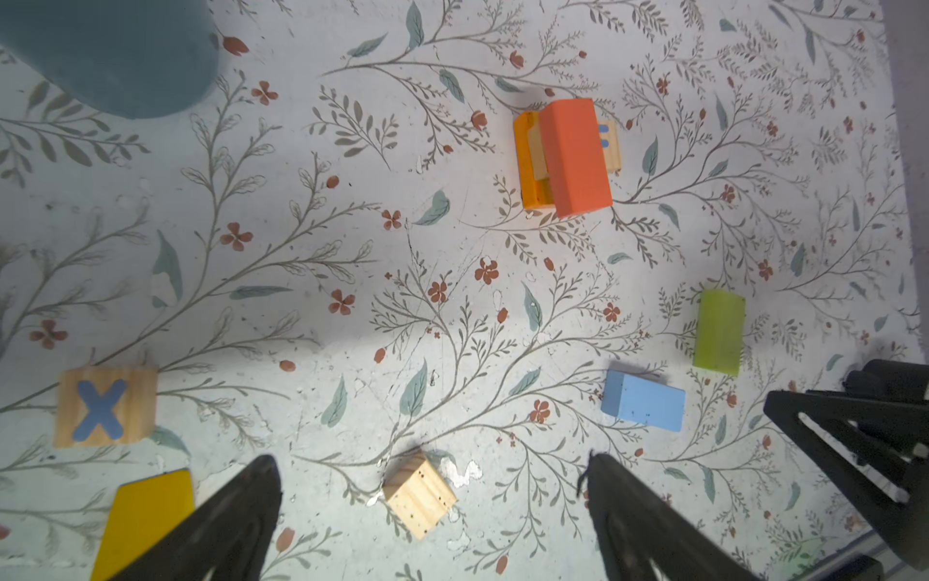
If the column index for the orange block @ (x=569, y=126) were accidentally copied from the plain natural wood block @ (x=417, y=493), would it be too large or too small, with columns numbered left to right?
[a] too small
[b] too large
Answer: [a]
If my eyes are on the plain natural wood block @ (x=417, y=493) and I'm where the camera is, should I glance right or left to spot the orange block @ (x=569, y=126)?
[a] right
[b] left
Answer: [a]
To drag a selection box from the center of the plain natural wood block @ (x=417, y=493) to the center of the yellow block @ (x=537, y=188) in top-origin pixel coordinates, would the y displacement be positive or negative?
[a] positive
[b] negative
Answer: [b]
